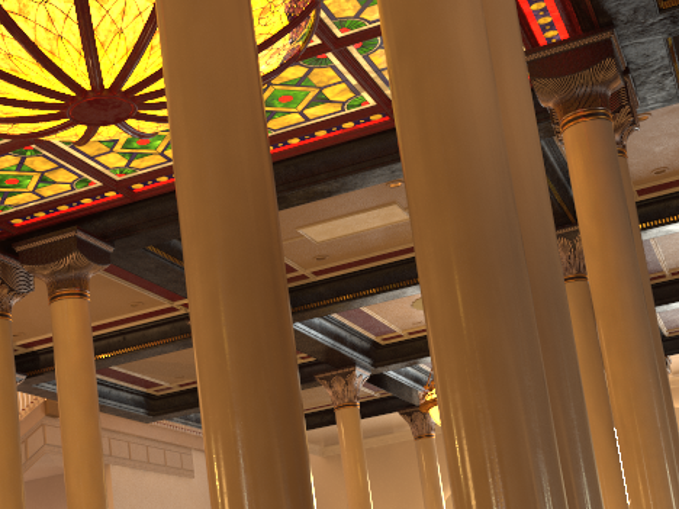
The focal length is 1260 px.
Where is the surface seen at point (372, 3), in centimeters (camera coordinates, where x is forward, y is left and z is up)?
(874, -20, 168)

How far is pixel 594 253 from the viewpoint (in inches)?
345

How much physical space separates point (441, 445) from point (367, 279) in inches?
492

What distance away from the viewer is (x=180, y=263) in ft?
41.5

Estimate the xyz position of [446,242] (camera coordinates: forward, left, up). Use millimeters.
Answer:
(4009, -339, 32)

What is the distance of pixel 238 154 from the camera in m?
4.40

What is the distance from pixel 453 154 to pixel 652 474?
4.83 m

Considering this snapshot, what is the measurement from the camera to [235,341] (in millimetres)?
4179

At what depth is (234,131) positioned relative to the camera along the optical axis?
14.5 ft

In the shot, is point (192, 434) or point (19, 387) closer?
point (19, 387)

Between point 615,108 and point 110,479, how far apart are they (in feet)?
47.2

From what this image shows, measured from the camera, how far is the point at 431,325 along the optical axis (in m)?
4.02

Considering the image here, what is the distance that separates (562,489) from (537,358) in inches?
16.3

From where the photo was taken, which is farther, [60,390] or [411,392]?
[411,392]

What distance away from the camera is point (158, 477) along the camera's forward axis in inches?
923

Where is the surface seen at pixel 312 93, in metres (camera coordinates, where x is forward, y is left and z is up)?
(9.93, 0.22, 1.23)

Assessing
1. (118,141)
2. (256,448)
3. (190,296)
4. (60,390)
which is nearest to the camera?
(256,448)

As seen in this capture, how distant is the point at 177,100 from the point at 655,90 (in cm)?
645

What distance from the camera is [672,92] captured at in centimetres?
1023

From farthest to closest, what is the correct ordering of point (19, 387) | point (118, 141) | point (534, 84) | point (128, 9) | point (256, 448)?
point (19, 387) > point (118, 141) > point (534, 84) > point (128, 9) > point (256, 448)

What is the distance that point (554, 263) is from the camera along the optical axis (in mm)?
4836

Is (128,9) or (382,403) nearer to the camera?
(128,9)

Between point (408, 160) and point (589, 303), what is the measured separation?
9236 millimetres
